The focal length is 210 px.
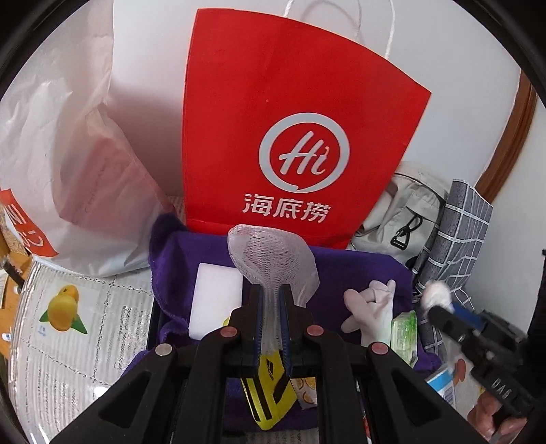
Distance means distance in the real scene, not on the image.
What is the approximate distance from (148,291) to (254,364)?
202mm

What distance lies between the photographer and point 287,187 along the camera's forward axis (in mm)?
205

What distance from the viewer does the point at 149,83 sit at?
0.620 ft

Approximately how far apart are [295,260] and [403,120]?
175mm

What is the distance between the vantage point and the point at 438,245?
0.768 feet

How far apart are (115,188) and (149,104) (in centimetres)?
15.7

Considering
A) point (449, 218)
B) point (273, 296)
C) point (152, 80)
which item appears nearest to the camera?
point (273, 296)

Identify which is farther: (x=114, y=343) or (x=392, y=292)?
(x=392, y=292)

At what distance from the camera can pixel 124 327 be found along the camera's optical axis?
6.89 inches

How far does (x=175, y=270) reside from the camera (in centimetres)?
21.3

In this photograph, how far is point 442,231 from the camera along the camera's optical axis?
0.229 m

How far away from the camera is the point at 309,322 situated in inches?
3.41

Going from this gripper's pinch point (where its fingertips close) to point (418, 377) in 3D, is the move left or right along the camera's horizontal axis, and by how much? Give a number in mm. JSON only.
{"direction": "right", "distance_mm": 51}

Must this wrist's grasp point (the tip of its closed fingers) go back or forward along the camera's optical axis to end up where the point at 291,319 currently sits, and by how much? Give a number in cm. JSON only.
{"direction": "back", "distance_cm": 4.4}

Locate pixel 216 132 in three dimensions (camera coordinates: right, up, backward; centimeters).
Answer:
(-4.5, 8.9, -15.7)

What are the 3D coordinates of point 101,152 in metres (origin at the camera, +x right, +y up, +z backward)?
(-0.137, 0.069, -0.120)

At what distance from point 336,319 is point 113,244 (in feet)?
0.897

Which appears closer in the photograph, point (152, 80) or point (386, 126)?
point (386, 126)

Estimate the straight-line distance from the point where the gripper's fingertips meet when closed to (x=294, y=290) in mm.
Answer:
16

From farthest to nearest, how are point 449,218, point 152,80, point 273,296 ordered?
point 449,218 > point 152,80 > point 273,296

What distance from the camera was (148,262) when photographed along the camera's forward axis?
21.9cm

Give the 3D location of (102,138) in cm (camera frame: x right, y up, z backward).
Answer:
(-13.7, 8.2, -11.7)

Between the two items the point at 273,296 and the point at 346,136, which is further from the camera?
the point at 346,136

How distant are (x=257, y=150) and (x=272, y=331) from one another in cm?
14.4

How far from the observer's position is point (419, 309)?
258mm

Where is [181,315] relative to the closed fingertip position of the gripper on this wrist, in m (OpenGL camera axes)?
(-0.087, -0.042, -0.054)

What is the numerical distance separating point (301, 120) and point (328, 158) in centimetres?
4.7
